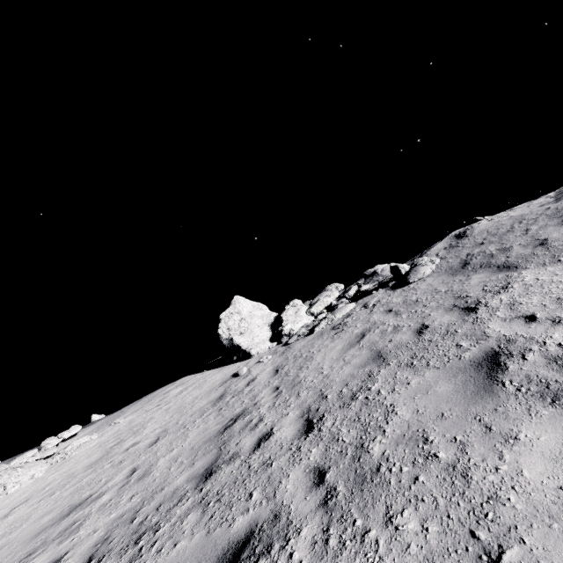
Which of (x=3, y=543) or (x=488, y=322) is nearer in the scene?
(x=488, y=322)

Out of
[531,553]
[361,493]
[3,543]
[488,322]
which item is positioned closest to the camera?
[531,553]

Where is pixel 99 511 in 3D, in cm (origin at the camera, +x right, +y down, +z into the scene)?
(-386, 489, 598)

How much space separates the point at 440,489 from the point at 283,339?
9966 millimetres

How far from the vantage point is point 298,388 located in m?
7.14

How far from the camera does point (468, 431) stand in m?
3.16

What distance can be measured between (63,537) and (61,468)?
5240 millimetres

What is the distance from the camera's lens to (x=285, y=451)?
15.5 ft

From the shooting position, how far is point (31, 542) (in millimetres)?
5926

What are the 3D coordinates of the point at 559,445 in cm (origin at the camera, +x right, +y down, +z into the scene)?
(248, 146, 251)

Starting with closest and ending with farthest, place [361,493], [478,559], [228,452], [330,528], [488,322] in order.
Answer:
[478,559] → [330,528] → [361,493] → [488,322] → [228,452]

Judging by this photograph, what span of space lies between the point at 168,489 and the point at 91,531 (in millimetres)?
1547

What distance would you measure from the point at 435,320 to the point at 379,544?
4913mm

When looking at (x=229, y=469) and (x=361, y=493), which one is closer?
(x=361, y=493)

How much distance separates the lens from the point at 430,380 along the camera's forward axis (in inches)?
174

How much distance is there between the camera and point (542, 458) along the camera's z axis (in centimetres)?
247

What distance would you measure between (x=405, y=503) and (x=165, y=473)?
559cm

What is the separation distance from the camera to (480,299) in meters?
6.15

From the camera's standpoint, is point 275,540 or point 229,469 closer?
point 275,540

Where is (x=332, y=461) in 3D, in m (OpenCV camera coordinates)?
(0.71, 2.52, 3.94)

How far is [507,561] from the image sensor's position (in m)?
1.98

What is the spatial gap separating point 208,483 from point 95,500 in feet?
12.1

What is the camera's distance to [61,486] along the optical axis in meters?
8.09
